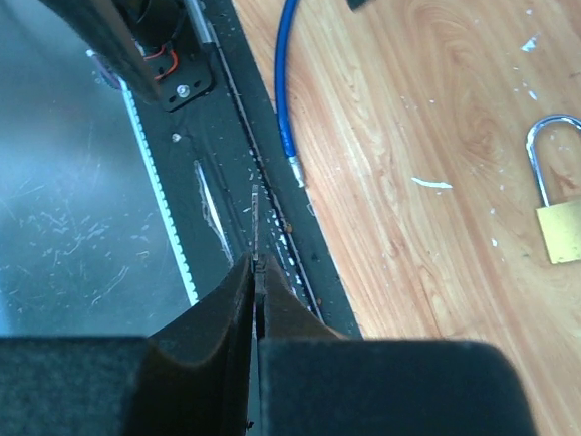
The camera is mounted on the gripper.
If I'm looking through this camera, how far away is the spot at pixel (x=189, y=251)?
473 millimetres
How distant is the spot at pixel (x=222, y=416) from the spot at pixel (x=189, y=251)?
424 millimetres
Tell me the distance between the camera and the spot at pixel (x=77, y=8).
105 millimetres
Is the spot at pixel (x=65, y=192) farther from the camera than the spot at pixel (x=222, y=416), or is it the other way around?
the spot at pixel (x=65, y=192)
